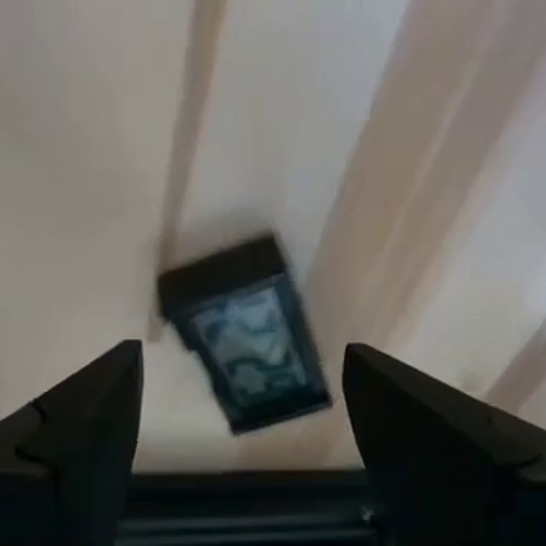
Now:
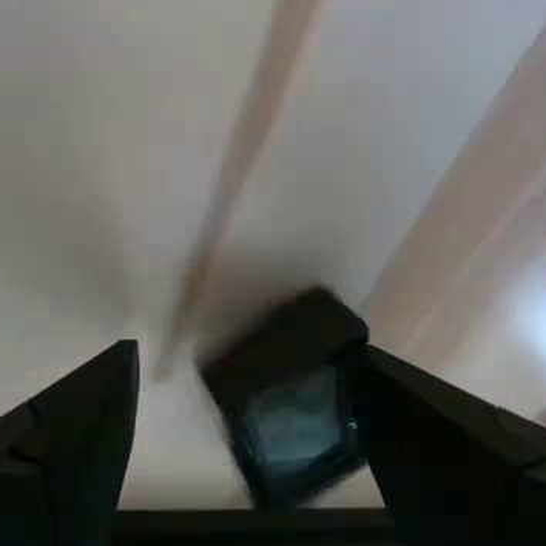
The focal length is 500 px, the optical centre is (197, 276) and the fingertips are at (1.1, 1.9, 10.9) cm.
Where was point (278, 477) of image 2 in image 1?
[248, 405]
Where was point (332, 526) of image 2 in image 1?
[321, 484]
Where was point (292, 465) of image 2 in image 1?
[257, 392]
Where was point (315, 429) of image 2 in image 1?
[266, 356]
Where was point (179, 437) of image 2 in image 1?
[175, 397]
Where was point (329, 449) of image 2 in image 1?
[289, 382]
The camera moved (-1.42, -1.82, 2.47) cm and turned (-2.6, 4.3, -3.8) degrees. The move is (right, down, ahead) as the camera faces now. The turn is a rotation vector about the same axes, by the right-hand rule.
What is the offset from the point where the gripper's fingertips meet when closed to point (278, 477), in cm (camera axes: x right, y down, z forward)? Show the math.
Same point in image 1: (248, 405)
Lens distortion: small
Corrected for the turn = (248, 405) rotated by (2.6, -4.3, 3.8) degrees = (202, 382)
Shift in y = 382 - 477 = -95 px
Pixels from centre = 382 - 276 = 106 px
Depth = (focal length × move down - pixels from centre × move ahead) / shift = (500 × (-1.82) - 106 × 2.47) / (-95) = (-910 - 261.82) / (-95) = -1171.82 / (-95) = 12.3 cm
Right of the camera = (x - centre x) × depth / focal length = (278 - 197) × 12.3 / 500 = 2.0 cm
Down from the camera = (y - centre y) × depth / focal length = (477 - 276) × 12.3 / 500 = 4.9 cm
Offset = (right, down, depth) - fingertips = (2.0, 4.9, 12.3) - (1.1, 1.9, 10.9) = (0.9, 3.0, 1.4) cm
Between the fingers? no
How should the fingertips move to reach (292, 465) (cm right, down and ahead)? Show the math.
Same point in image 1: (257, 392)
Lens distortion: small
Corrected for the turn = (257, 392) rotated by (2.6, -4.3, 3.8) degrees = (212, 370)
Shift in y = 370 - 465 = -95 px
Pixels from centre = 370 - 276 = 94 px
Depth = (focal length × move down - pixels from centre × move ahead) / shift = (500 × (-1.82) - 94 × 2.47) / (-95) = (-910 - 232.18) / (-95) = -1142.18 / (-95) = 12.0 cm
Right of the camera = (x - centre x) × depth / focal length = (292 - 197) × 12.0 / 500 = 2.3 cm
Down from the camera = (y - centre y) × depth / focal length = (465 - 276) × 12.0 / 500 = 4.5 cm
Offset = (right, down, depth) - fingertips = (2.3, 4.5, 12.0) - (1.1, 1.9, 10.9) = (1.2, 2.6, 1.1) cm
Between the fingers? no
